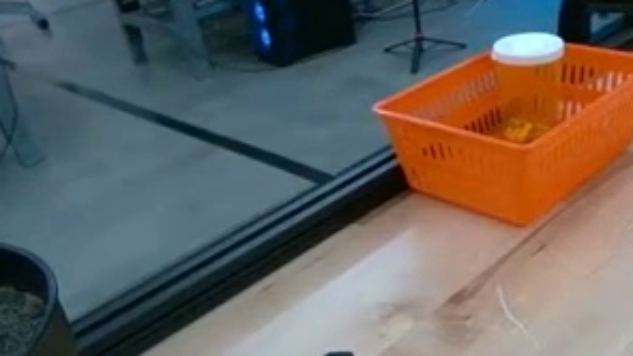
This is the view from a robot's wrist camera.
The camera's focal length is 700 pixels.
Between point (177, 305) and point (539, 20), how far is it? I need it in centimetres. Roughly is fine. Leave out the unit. 337
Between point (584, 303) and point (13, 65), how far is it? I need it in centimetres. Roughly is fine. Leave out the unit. 409
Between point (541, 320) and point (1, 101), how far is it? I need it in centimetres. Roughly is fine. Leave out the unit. 263
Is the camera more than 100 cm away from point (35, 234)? yes
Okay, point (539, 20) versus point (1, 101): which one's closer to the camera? point (1, 101)
